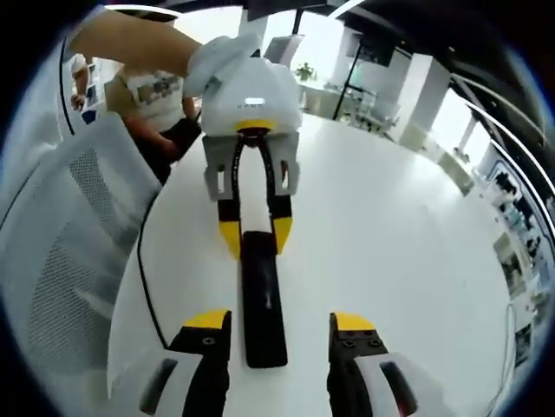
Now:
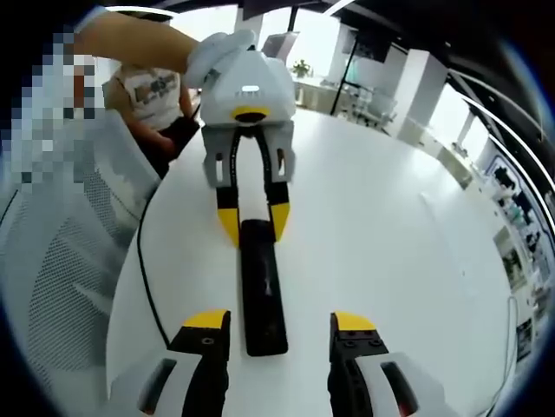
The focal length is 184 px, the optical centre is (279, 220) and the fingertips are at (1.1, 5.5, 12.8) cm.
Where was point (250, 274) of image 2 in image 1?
[250, 287]
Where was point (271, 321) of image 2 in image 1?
[271, 335]
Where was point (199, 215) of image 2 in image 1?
[199, 221]
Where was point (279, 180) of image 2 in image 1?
[282, 193]
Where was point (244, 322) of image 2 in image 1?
[244, 334]
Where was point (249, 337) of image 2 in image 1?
[249, 350]
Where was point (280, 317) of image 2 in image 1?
[281, 330]
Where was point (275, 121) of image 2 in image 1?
[279, 133]
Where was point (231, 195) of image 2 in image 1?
[233, 208]
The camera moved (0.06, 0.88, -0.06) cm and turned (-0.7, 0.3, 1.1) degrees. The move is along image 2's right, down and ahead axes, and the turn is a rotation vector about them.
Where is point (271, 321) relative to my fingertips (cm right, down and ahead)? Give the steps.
In image 1: (271, 335)
Lens distortion: significant, but it mostly cancels in the depth
Corrected for the turn = (271, 335) rotated by (0.7, -0.3, -1.1) degrees = (272, 332)
Parallax in y = 332 - 321 = 11 px
Pixels from centre = 332 - 220 = 112 px
Depth = (focal length × move down - pixels from centre × move ahead) / parallax = (184 × 0.88 - 112 × (-0.06)) / 11 = (161.92 - (-6.72)) / 11 = 168.64 / 11 = 15.3 cm
Right of the camera ≈ -0.7 cm
Down from the camera ≈ 9.3 cm
From the fingertips = (right, down, depth) - fingertips = (-0.7, 9.3, 15.3) - (1.1, 5.5, 12.8) = (-1.8, 3.8, 2.5) cm
Between the fingers? no
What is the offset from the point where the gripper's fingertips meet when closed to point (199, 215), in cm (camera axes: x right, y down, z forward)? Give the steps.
In image 1: (199, 221)
Lens distortion: small
Corrected for the turn = (199, 221) rotated by (0.7, -0.3, -1.1) degrees = (198, 220)
Parallax in y = 220 - 215 = 5 px, too small to triangulate
Estimated depth ≈ 23.2 cm
Right of the camera ≈ -10.8 cm
Down from the camera ≈ -0.8 cm
From the fingertips = (right, down, depth) - fingertips = (-10.8, -0.8, 23.2) - (1.1, 5.5, 12.8) = (-11.9, -6.3, 10.4) cm
Between the fingers? no
